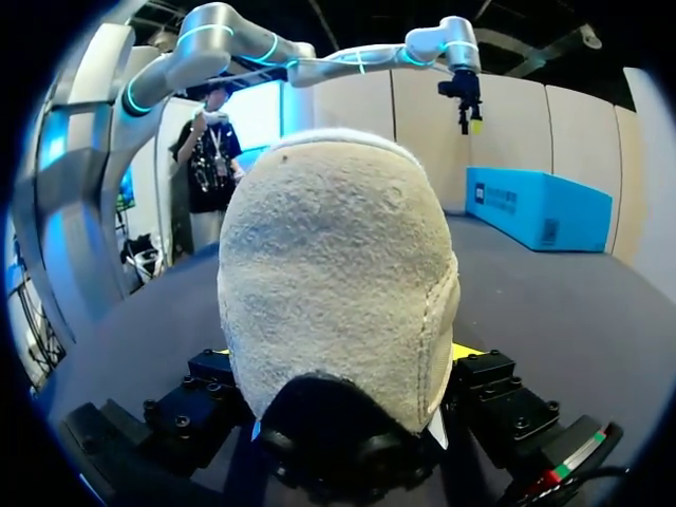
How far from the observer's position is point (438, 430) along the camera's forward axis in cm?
6.2

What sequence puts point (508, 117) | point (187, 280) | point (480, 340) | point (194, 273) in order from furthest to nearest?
point (508, 117) > point (194, 273) > point (187, 280) > point (480, 340)

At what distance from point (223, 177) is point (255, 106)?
1003 millimetres

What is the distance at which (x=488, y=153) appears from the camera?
146.2 centimetres

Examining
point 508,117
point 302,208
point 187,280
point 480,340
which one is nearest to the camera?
point 302,208

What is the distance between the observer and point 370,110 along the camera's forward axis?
143.3cm

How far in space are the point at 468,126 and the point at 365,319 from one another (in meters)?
0.69

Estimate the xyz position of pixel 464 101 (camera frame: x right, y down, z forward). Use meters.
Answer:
(0.301, -0.427, 0.432)

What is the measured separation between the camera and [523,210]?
32.9 centimetres

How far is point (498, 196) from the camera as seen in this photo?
42.3 centimetres

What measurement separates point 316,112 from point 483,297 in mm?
2042

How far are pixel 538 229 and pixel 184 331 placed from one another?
20.56 inches

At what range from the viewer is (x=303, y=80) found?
53.6 centimetres

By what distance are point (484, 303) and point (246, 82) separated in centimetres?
231.1

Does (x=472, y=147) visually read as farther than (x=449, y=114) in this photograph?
Yes

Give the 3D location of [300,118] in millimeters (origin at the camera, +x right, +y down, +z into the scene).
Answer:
(-466, -1263, 1665)

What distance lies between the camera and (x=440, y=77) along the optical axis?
1.26 m

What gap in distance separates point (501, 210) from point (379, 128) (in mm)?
1387

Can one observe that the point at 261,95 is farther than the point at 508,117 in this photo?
Yes

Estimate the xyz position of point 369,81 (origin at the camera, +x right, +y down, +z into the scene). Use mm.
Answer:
(129, -1384, 1318)

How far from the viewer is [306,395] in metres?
0.05

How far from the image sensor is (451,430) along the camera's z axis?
61 mm

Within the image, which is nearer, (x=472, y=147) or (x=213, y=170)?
(x=213, y=170)
